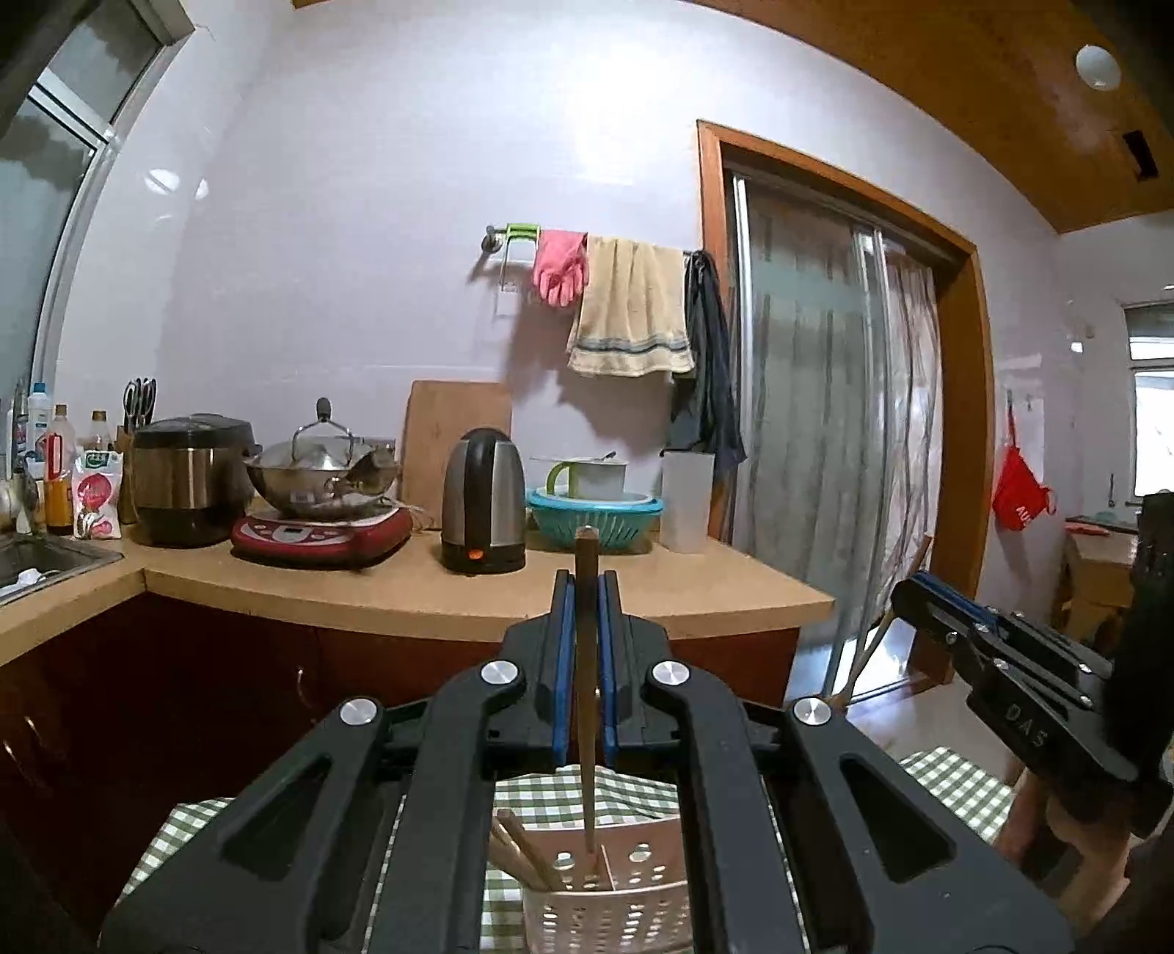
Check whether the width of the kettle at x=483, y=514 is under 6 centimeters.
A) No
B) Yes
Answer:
A) No
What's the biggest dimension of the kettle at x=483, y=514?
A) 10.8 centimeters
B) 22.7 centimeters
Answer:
B) 22.7 centimeters
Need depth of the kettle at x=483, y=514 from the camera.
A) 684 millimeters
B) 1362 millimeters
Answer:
A) 684 millimeters
